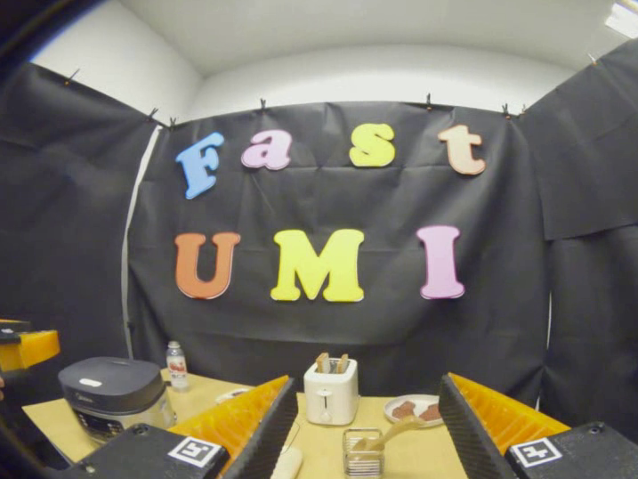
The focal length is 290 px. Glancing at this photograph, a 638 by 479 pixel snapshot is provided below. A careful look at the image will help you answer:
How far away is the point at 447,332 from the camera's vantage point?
2.976 ft

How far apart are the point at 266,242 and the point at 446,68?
162.4cm

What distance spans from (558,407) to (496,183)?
3.528 feet

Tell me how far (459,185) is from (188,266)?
4.033 ft

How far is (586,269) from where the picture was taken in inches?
25.97

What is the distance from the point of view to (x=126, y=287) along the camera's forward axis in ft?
3.811

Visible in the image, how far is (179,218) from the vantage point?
1258mm

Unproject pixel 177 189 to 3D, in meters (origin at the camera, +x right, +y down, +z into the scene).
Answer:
(-0.725, -0.303, 1.312)

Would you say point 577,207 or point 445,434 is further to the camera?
point 577,207

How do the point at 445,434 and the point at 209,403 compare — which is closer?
the point at 445,434

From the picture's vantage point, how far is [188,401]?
0.697 meters

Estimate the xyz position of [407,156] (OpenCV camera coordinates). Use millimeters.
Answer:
(383, -434, 1190)

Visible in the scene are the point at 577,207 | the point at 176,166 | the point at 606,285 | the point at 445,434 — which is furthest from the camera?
the point at 176,166

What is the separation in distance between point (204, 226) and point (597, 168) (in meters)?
1.624

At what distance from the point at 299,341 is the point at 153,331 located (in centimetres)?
72.8

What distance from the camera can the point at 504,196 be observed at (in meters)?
1.016

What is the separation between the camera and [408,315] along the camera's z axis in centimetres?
94.4

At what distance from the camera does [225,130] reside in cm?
137.2

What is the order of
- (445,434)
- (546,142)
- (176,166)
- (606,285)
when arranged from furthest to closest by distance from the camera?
(176,166) > (546,142) > (606,285) > (445,434)

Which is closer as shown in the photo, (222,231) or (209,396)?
(209,396)

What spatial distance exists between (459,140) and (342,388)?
1.255 metres

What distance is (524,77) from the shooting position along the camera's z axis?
1266 millimetres

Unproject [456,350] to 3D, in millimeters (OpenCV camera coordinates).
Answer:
(493, 456, 879)
